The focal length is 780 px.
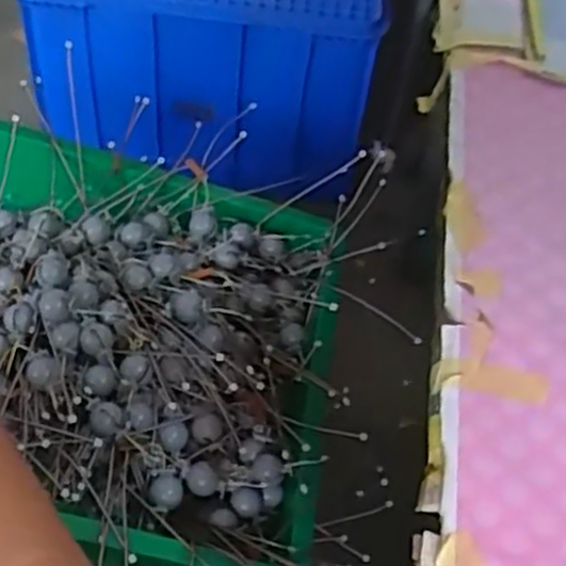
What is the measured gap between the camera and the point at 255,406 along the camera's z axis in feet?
1.975

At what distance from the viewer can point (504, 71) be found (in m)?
0.515

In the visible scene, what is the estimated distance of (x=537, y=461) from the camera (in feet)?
1.145

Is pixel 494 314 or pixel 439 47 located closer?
pixel 494 314

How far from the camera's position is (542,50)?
52.2 centimetres

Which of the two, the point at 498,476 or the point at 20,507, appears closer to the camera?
the point at 20,507

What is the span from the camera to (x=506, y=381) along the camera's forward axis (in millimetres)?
374

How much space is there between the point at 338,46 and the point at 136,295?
0.719 metres

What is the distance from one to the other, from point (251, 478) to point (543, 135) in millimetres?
296

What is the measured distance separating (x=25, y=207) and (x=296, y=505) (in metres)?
0.400

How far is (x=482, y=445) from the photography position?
0.352 meters

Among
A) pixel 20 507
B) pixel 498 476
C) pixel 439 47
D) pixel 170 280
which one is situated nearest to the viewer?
pixel 20 507

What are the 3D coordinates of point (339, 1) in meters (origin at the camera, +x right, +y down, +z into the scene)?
(0.078, -0.409, 1.246)

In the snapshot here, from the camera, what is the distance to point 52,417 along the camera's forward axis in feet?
1.798

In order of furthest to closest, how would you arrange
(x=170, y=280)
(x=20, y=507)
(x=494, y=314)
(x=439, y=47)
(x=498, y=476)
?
(x=170, y=280), (x=439, y=47), (x=494, y=314), (x=498, y=476), (x=20, y=507)

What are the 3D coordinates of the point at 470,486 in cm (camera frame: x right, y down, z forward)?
(8.1, 8.9, 33.9)

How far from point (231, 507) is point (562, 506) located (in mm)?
277

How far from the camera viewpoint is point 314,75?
50.31 inches

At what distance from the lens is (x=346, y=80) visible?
126.7cm

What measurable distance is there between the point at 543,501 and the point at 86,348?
356 millimetres

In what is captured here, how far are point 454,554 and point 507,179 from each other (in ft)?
0.734

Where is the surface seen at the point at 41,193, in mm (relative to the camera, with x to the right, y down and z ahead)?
(-229, -82, 738)
